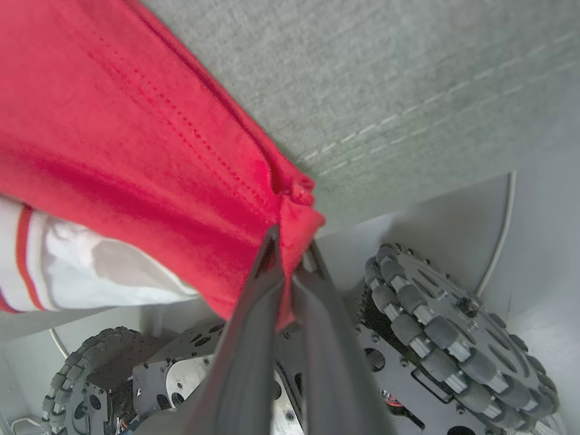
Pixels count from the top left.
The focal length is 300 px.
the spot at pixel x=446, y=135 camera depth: 0.089 metres
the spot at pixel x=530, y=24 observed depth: 0.070 metres
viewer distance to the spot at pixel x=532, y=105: 0.080 metres
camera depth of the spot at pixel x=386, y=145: 0.093 metres
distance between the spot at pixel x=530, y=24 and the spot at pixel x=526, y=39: 0.003 metres
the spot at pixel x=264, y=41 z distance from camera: 0.081 metres
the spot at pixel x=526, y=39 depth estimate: 0.071 metres
